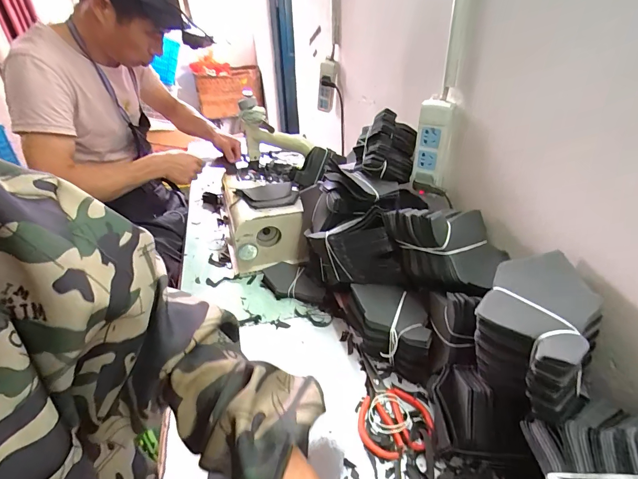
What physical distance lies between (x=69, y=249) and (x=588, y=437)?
1.546ft

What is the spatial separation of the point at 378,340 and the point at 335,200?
270 millimetres

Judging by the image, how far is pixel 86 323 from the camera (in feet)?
0.80

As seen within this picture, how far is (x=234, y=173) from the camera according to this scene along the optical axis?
3.265 feet

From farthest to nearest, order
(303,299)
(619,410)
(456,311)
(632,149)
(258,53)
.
(258,53), (303,299), (632,149), (456,311), (619,410)

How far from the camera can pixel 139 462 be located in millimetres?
383

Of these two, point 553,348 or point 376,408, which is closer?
point 553,348

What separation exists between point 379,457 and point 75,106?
875mm

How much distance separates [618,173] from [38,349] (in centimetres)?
76.3

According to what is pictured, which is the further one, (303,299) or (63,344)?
(303,299)

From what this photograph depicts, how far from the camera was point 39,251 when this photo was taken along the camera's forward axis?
8.71 inches

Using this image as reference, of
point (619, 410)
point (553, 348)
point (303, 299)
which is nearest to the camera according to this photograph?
point (553, 348)

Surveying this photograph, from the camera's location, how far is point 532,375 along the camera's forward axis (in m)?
0.35

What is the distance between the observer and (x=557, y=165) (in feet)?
1.92

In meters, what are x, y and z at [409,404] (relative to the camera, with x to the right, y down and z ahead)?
(0.142, 0.258, 0.552)

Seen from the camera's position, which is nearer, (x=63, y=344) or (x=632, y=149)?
(x=63, y=344)

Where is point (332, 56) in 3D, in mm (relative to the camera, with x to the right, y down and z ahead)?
(43, -582, 1124)

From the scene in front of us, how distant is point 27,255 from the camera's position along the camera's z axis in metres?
0.22

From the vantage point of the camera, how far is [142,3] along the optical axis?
0.68 metres

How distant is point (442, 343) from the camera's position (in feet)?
1.71

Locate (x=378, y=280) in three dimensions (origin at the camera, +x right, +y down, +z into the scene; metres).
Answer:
(0.104, 0.073, 0.621)

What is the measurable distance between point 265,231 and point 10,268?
614 mm

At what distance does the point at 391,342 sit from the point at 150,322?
383 millimetres
